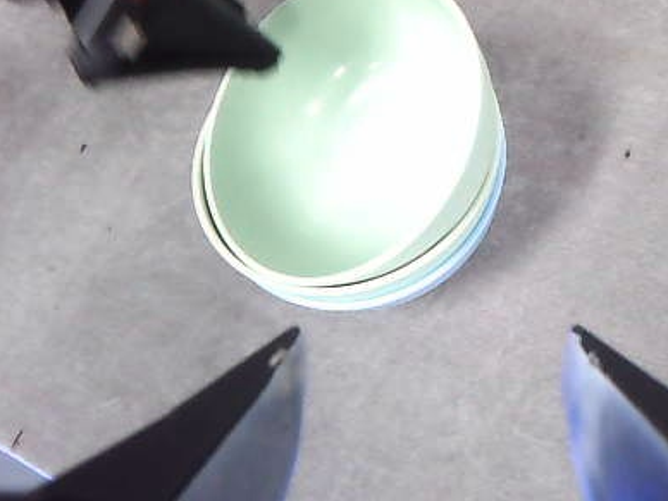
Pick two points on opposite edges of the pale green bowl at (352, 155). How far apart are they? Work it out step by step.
Real size ≈ 13.1 cm
Edge pixels: (205, 185), (486, 72)
Size in the image = √((486 − 205)² + (185 − 72)²) = 303 px
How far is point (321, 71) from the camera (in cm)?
37.7
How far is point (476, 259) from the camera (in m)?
0.371
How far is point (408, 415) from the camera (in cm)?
35.1
